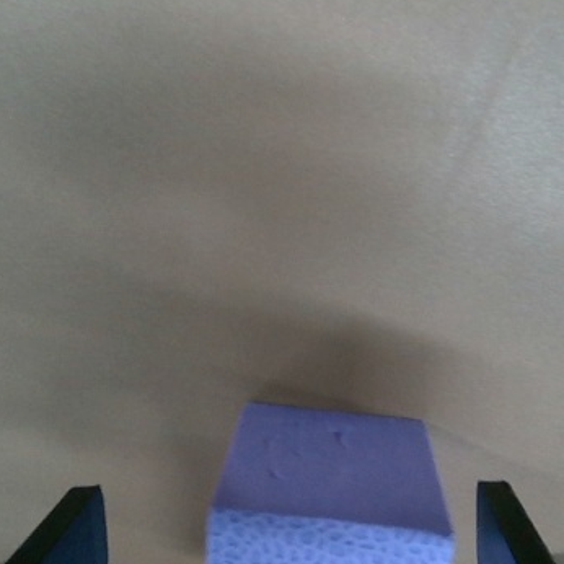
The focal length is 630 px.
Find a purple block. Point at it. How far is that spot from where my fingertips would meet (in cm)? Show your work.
Where the fingertips would meet: pixel (291, 494), depth: about 16.4 cm
Purple block: pixel (331, 530), depth: about 15.6 cm
Forward = object depth - fingertip depth = 15.6 - 16.4 = -0.8 cm
Right of the fingertips: about 1.0 cm
Down from the fingertips: about 0.6 cm
Distance = sqrt(forward^2 + right^2 + down^2) = sqrt((-0.8)^2 + 1.0^2 + 0.6^2) = 1.4 cm
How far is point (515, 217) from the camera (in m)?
0.19
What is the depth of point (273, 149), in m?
0.19
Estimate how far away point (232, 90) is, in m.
0.19
